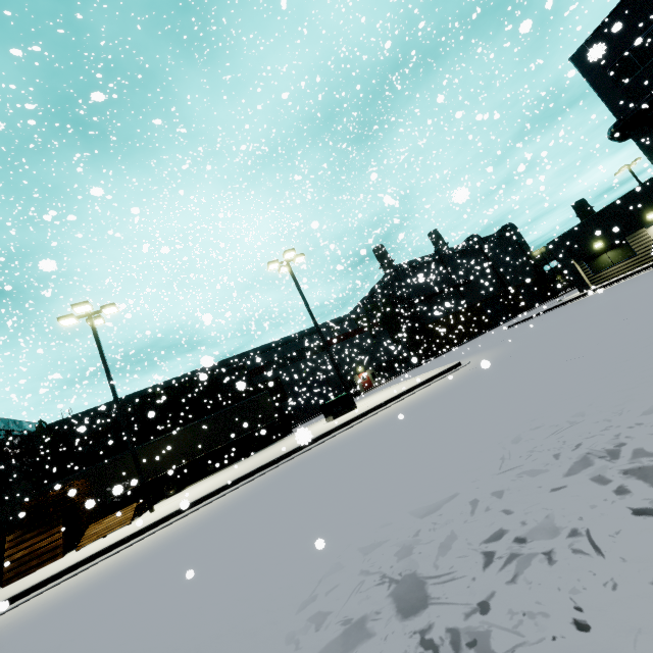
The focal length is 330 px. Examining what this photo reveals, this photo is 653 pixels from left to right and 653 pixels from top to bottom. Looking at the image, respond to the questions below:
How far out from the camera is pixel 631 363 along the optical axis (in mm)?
4559

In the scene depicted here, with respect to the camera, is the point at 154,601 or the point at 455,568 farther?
the point at 154,601

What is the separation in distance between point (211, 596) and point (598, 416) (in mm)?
4535

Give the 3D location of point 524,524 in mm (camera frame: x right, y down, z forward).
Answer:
(1385, 1385, 2279)

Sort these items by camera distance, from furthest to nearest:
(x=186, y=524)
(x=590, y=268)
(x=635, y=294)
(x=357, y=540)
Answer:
(x=590, y=268) > (x=635, y=294) > (x=186, y=524) > (x=357, y=540)

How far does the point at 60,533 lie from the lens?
13594 millimetres

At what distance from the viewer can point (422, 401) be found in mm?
10570

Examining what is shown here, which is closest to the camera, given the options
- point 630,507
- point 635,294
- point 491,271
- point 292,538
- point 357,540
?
point 630,507

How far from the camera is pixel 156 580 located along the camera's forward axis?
16.7 ft

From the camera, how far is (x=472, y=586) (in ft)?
6.39

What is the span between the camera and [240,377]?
105 ft

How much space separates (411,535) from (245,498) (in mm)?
6838

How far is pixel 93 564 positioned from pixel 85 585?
2.64 metres

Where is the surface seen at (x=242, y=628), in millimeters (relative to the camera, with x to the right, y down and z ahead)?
(-685, 2453, 2656)

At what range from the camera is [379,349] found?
47.3 m

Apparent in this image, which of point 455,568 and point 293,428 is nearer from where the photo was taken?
point 455,568

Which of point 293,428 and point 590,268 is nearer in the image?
point 590,268

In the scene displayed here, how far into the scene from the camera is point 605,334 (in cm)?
743

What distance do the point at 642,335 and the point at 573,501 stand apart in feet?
17.7

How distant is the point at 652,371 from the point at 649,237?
26.7 m

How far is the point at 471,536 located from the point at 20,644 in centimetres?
733

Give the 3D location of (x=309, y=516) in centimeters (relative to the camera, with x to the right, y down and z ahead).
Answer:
(-24, 266, 457)

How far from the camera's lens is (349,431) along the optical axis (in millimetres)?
12016
